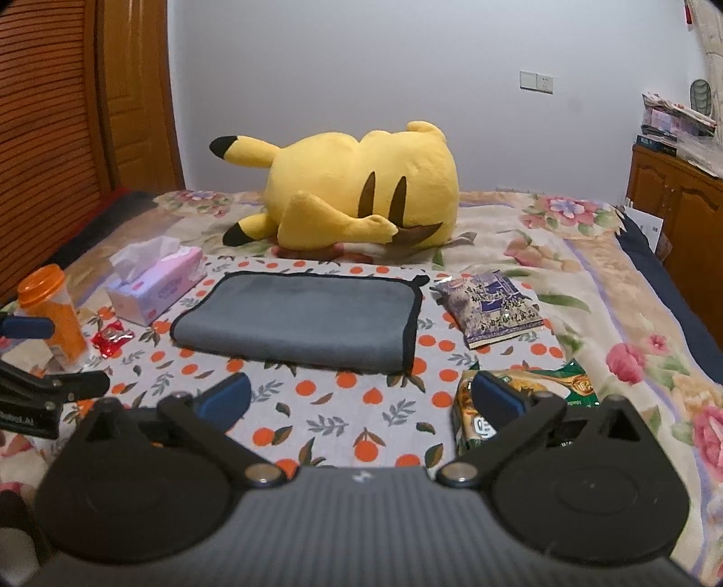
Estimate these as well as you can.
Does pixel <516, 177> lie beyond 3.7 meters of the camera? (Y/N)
N
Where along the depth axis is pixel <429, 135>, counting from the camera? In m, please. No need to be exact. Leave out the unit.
0.6
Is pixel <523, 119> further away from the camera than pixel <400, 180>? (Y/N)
Y
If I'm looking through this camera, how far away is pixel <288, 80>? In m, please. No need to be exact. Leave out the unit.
1.4
